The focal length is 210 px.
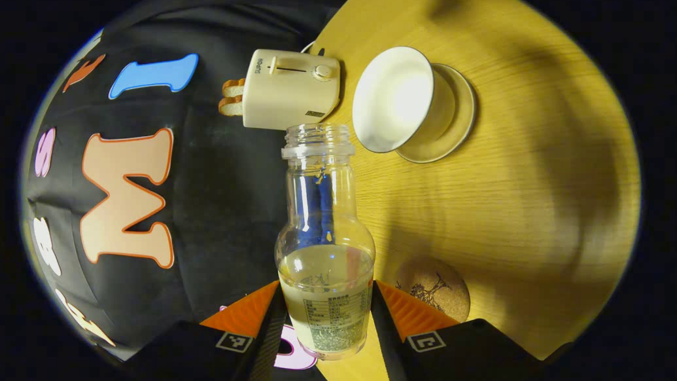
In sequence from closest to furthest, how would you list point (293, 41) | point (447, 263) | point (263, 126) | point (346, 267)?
point (346, 267) < point (447, 263) < point (263, 126) < point (293, 41)

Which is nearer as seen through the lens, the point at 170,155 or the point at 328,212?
the point at 328,212

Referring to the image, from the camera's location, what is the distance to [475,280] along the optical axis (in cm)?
11.5

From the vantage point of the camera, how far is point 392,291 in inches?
4.44

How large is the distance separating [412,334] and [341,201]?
0.08 metres

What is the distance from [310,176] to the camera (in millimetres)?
94

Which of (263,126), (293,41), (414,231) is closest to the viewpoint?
(414,231)

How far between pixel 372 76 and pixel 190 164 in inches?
17.79

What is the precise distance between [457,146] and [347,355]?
0.19m

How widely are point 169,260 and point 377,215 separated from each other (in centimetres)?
48.1

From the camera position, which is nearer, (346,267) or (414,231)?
(346,267)

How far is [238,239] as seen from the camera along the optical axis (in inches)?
17.66

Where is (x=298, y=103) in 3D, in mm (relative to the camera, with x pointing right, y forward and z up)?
(-62, 304, 158)

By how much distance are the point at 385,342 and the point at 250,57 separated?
715 millimetres

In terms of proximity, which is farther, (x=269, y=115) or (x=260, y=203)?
(x=260, y=203)

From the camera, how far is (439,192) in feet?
0.51

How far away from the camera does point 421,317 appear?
0.08m

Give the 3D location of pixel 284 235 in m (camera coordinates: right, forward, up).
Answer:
(-0.027, 0.101, -0.026)

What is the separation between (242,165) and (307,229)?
0.44 m

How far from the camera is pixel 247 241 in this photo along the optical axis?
46.0cm

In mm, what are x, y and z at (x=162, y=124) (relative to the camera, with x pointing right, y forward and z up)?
(-433, 357, 195)

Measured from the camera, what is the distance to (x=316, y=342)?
9.6cm

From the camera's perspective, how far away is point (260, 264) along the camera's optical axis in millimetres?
469
